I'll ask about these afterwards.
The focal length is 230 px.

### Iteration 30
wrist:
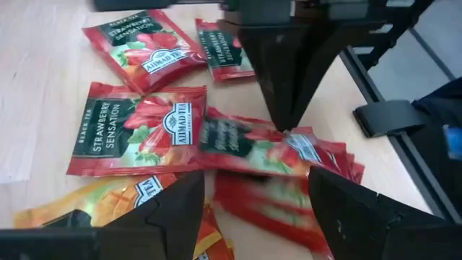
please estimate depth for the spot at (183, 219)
7.5 cm
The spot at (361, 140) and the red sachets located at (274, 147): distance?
8.1 cm
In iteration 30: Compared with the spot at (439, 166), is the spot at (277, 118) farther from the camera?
nope

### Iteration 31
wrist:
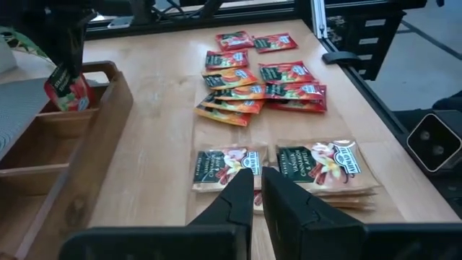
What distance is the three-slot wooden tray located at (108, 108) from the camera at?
27.0 cm
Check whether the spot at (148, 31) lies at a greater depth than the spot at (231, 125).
yep
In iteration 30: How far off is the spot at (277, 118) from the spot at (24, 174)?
14.7 cm

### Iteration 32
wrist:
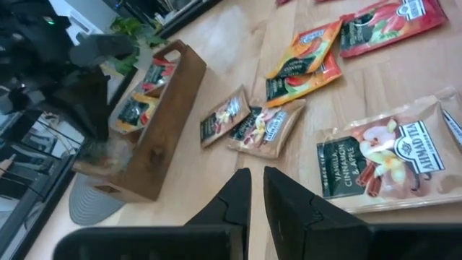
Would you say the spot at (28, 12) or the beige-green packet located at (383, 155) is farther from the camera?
the spot at (28, 12)
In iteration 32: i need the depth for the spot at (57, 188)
52.2 cm

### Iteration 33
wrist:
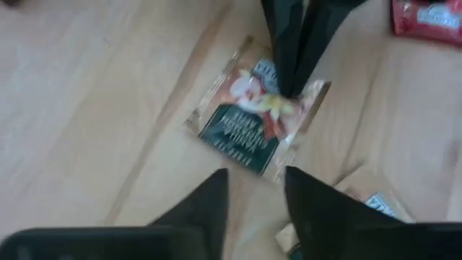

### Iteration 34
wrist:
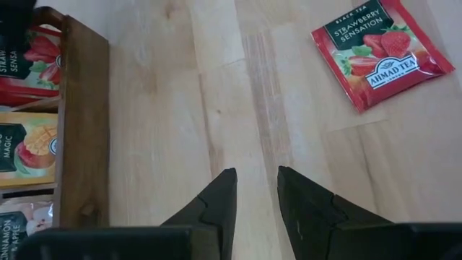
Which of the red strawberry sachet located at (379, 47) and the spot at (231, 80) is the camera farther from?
the spot at (231, 80)
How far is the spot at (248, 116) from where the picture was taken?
20.0 cm
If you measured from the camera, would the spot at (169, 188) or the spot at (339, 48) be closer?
the spot at (339, 48)
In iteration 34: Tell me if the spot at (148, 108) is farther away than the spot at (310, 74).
yep
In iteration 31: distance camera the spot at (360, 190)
19.1 cm
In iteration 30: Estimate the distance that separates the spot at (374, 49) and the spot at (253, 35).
38.5 cm
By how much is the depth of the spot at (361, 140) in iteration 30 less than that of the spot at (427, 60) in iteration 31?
169.6 cm
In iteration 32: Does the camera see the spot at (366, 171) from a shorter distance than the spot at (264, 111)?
yep
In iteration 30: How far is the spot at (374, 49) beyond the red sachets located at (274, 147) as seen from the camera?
26.7 cm
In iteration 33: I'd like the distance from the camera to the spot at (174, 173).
13.9 cm
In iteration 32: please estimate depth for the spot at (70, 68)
24.9 cm
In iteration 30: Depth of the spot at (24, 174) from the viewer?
12.7 cm
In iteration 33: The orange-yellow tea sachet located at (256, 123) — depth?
14.8 cm
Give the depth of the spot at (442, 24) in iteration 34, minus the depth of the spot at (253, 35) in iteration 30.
5.5 cm
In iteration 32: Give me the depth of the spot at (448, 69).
15.2 cm
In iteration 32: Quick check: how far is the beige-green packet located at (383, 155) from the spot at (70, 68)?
29.9 cm
